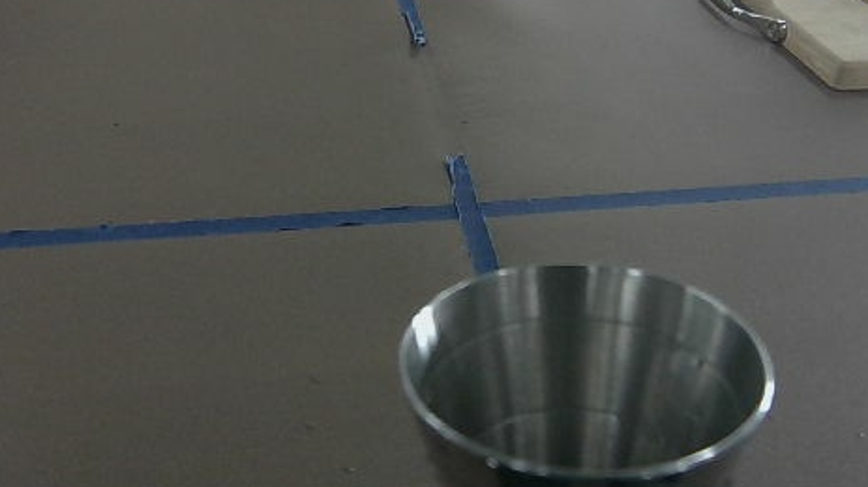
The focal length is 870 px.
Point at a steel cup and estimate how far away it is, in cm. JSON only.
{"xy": [589, 424], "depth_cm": 18.7}
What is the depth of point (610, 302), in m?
0.189
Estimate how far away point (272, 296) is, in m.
0.295
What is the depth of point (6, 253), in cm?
30.5
